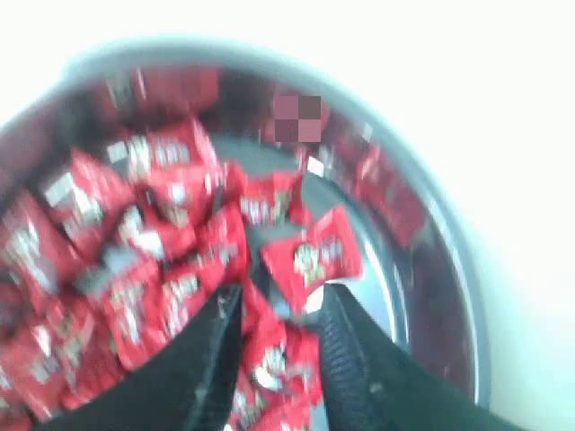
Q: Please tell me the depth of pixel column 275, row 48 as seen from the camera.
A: ~212 mm
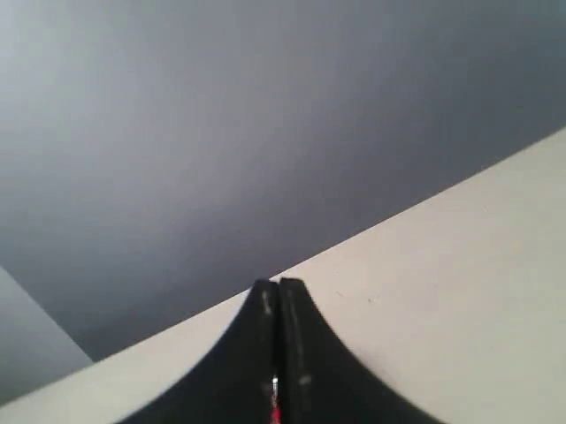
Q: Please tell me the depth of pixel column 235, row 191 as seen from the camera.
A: ~841 mm
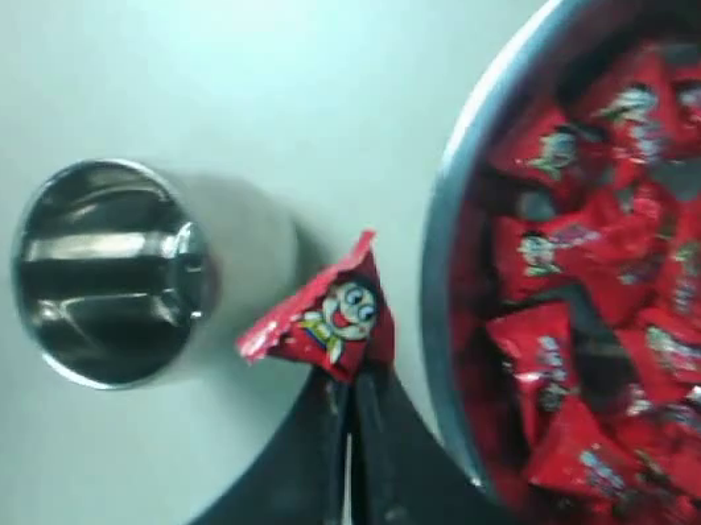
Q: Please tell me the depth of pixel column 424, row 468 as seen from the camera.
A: ~82 mm
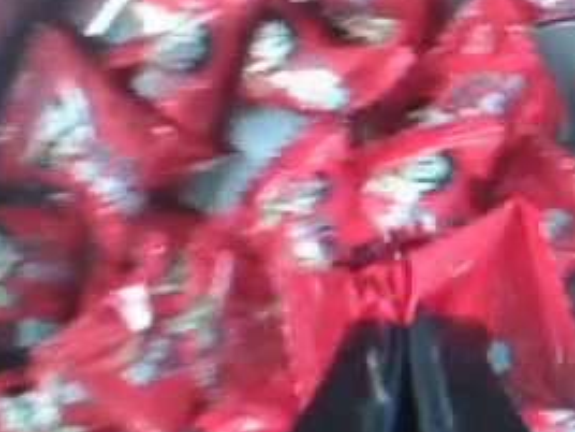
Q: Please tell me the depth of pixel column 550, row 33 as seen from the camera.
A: ~187 mm
